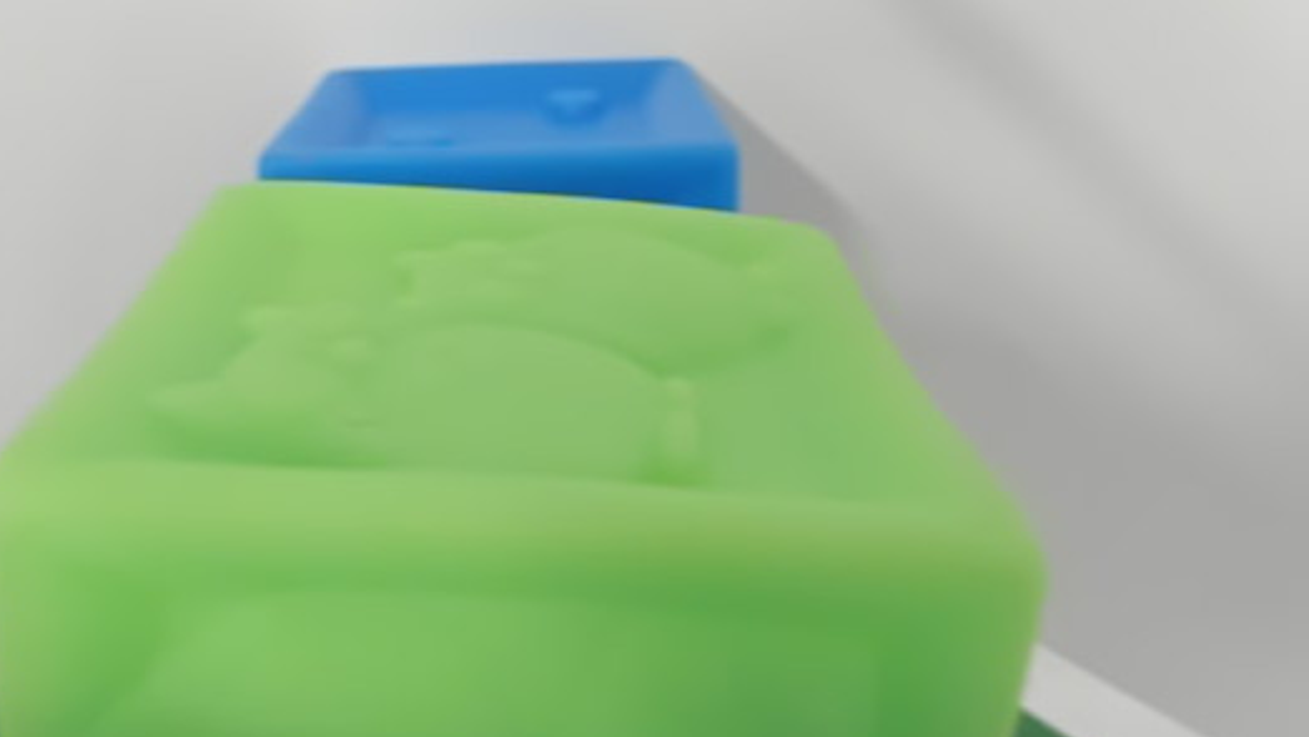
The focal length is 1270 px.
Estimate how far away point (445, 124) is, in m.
0.16
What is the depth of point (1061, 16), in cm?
18.6
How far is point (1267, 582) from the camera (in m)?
0.21
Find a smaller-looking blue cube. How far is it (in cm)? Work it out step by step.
Location: (507, 131)
Edges: (298, 107), (739, 137)
Span in pixels = √((739 - 298)² + (137 - 107)²) = 442 px
Actual span ≈ 5.6 cm
Depth = focal length × actual span / span in pixels = 1270 × 5.6 / 442 = 16.1 cm
